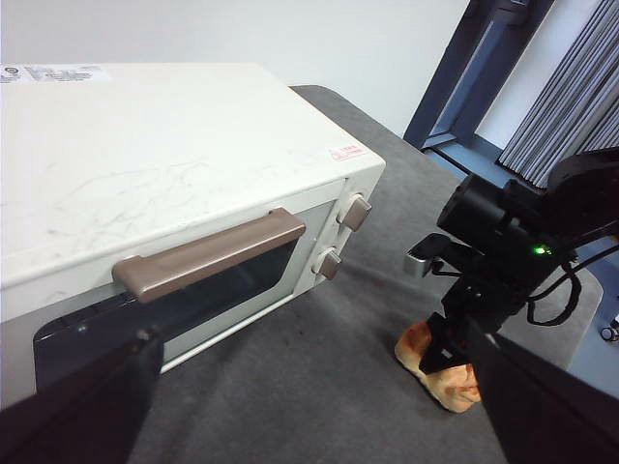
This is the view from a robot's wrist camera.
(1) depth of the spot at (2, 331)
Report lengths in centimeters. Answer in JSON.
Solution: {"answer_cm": 22.2}
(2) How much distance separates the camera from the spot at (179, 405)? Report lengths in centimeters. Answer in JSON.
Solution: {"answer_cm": 39.5}
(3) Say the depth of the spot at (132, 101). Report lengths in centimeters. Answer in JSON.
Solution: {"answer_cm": 35.4}
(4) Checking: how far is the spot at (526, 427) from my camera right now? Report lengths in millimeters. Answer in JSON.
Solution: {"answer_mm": 89}
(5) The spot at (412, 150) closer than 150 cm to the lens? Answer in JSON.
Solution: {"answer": true}
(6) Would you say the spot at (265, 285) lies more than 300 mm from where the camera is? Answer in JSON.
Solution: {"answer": true}
